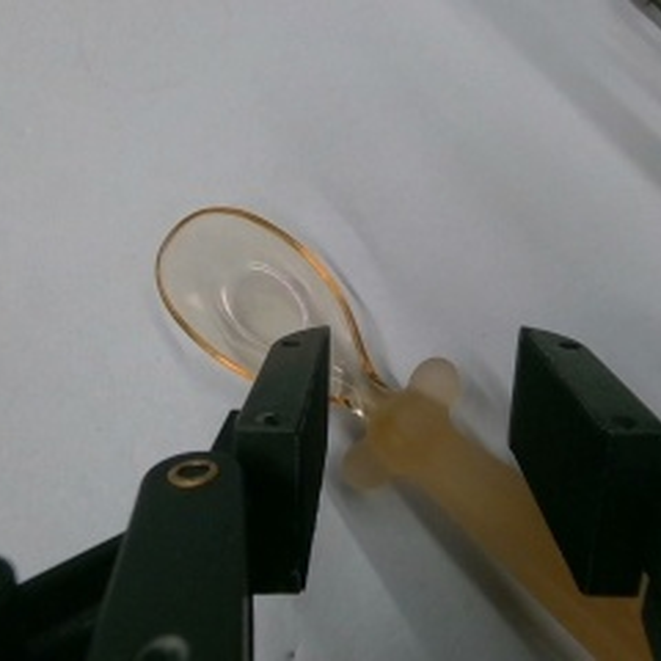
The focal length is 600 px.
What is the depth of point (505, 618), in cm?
9.9
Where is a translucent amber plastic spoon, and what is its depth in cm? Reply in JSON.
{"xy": [249, 285], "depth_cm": 12.3}
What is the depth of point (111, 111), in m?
0.142
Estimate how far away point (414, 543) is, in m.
0.103
